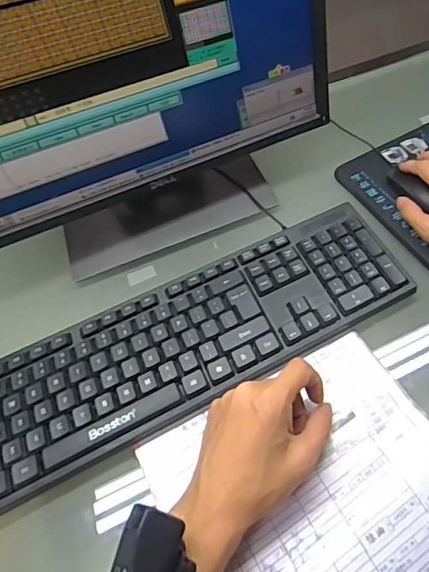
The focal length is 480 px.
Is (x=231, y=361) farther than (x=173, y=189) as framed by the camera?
No

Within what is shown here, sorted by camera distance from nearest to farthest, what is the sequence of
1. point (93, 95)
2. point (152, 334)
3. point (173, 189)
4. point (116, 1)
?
point (116, 1)
point (93, 95)
point (152, 334)
point (173, 189)

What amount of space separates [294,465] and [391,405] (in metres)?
0.106

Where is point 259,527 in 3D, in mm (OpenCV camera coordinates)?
(38, 174, 398)

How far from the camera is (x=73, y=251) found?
1.843 feet

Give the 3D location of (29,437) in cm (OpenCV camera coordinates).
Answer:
(-14.7, 11.6, 44.9)

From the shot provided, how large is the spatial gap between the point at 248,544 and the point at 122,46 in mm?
402

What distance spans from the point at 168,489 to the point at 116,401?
82 mm

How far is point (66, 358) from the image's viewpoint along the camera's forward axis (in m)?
0.478

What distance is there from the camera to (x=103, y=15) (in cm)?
36.7

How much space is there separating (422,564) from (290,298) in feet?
0.731

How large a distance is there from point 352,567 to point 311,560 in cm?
2.9

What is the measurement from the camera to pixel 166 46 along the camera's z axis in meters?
0.399

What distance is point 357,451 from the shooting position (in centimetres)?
40.9

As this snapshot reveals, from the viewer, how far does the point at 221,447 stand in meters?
0.378

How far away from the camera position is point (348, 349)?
1.495ft

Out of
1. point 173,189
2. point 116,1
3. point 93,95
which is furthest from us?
point 173,189

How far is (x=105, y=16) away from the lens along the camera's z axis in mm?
368

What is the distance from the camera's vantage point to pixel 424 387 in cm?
42.5

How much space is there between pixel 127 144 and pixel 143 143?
1.6 cm

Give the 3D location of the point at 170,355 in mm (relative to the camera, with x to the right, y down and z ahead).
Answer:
(-36, 57, 460)

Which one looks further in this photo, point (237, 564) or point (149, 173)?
point (149, 173)

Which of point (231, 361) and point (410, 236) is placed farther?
point (410, 236)
